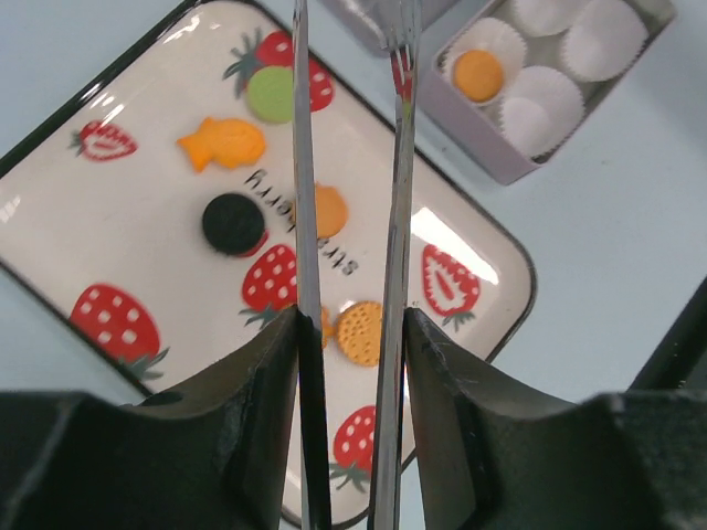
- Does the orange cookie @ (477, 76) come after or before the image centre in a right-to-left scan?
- Before.
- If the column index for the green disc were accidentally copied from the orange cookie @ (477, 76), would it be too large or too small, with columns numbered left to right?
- Too large.
